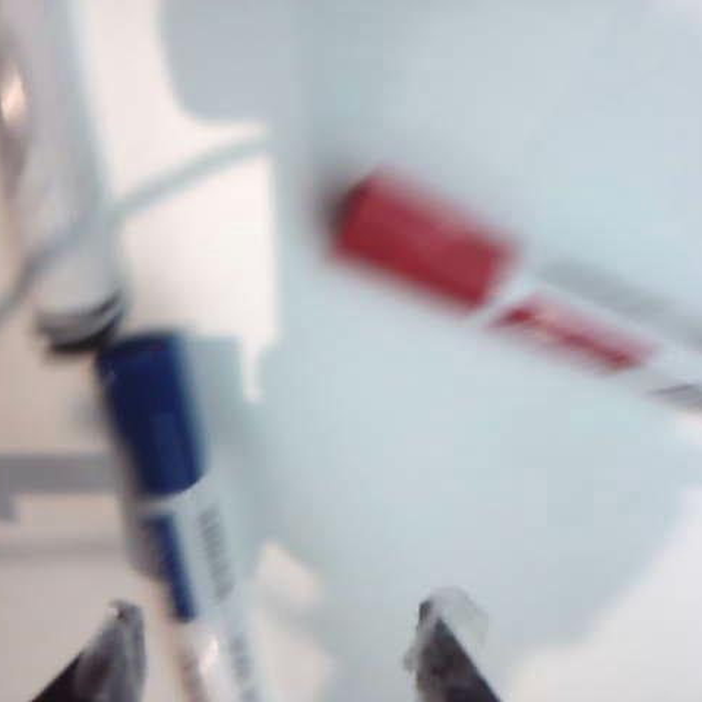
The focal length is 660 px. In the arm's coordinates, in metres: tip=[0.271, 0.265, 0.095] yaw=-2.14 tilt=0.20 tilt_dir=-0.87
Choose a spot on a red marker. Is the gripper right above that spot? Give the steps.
Red marker: pixel (455, 262)
Going straight down, the gripper lands at: (294, 419)
Offset right in the image: about 0.030 m
Offset up in the image: about 0.040 m
Image right, in the arm's axes = (cos(yaw), sin(yaw)) = (cos(-2.14), sin(-2.14)) = (-0.539, -0.842)
Image up, in the arm's axes = (-sin(yaw), cos(yaw)) = (0.842, -0.539)
Move = offset right * image right + offset up * image up = 0.030 * (-0.539, -0.842) + 0.040 * (0.842, -0.539) = (0.018, -0.047) m
Target = tip + move = (0.271, 0.265) + (0.018, -0.047) = (0.289, 0.218) m
Length of the move = sqrt(0.018^2 + (-0.047)^2) = 0.050 m
Lined up (within 0.02 m)? 0.050 >= 0.02, so no
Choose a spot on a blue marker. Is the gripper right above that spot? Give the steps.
Blue marker: pixel (170, 484)
Going straight down, the gripper lands at: (294, 419)
Offset right in the image: about -0.028 m
Offset up in the image: about -0.011 m
Image right, in the arm's axes = (cos(yaw), sin(yaw)) = (cos(-2.14), sin(-2.14)) = (-0.539, -0.842)
Image up, in the arm's axes = (-sin(yaw), cos(yaw)) = (0.842, -0.539)
Move = offset right * image right + offset up * image up = -0.028 * (-0.539, -0.842) + (-0.011) * (0.842, -0.539) = (0.006, 0.030) m
Target = tip + move = (0.271, 0.265) + (0.006, 0.030) = (0.277, 0.295) m
Length of the move = sqrt(0.006^2 + 0.030^2) = 0.031 m
Lined up (within 0.02 m)? 0.031 >= 0.02, so no
